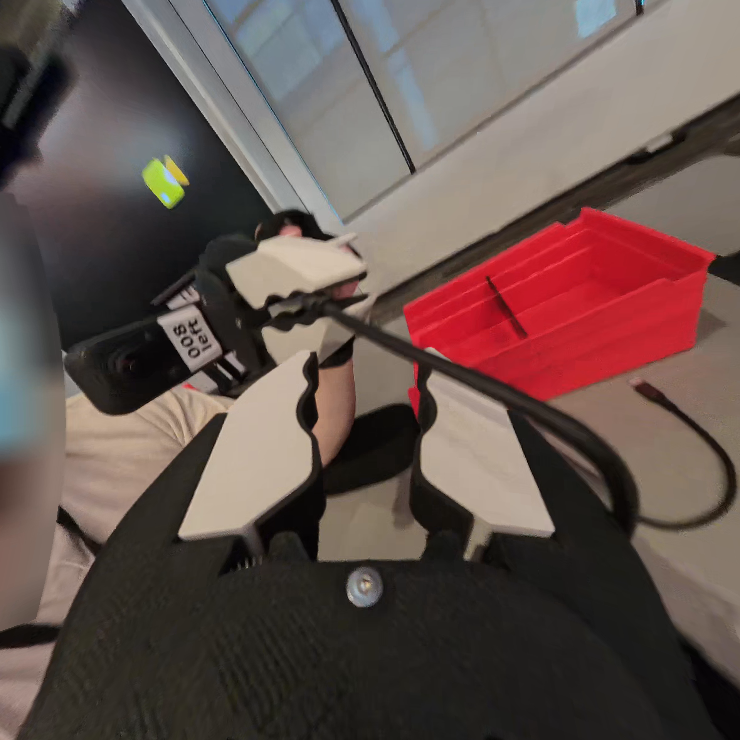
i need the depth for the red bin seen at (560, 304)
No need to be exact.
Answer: The red bin seen at (560, 304) lies at roughly 46 cm from the camera.
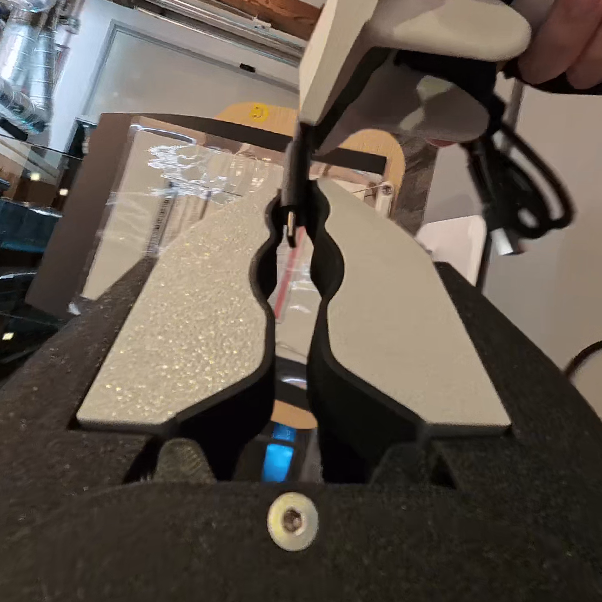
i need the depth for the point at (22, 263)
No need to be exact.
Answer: The point at (22, 263) lies at roughly 485 cm from the camera.
